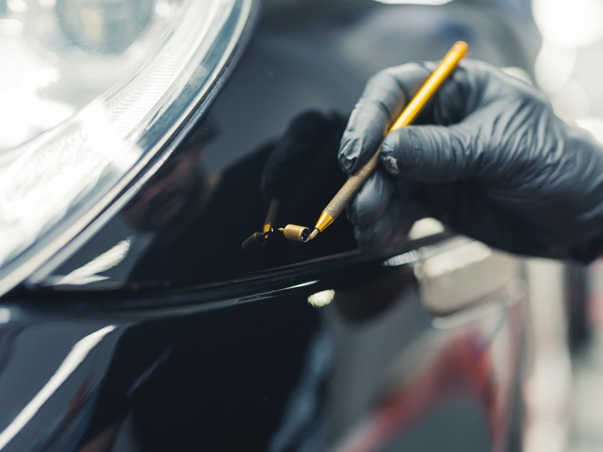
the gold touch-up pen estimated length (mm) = 129
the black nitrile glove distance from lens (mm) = 372
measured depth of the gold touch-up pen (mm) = 323
